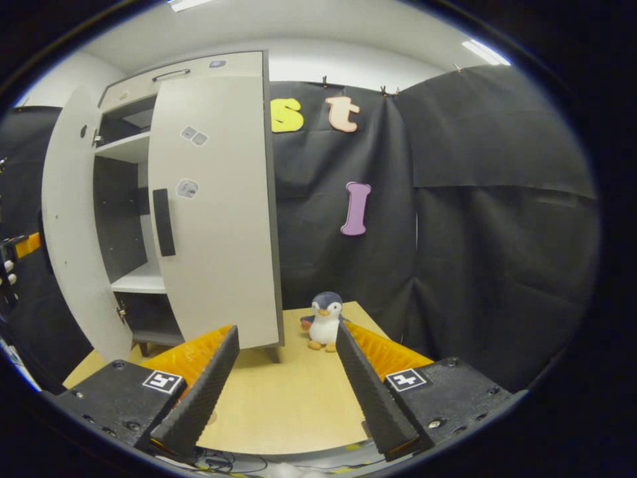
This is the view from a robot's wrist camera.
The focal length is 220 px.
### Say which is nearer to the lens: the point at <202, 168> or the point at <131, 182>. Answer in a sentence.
The nearer one is the point at <202, 168>.

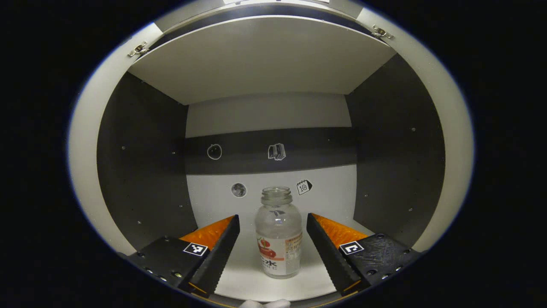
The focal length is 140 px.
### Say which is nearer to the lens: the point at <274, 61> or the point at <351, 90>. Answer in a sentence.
The nearer one is the point at <274, 61>.

